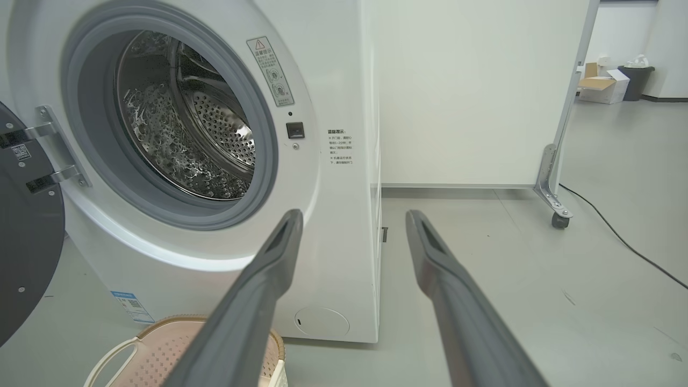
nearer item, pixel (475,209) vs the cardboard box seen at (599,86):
pixel (475,209)
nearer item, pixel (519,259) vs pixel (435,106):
pixel (519,259)
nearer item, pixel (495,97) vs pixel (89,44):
pixel (89,44)
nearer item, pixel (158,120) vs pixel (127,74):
pixel (127,74)
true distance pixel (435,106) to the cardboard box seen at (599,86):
266.5 centimeters
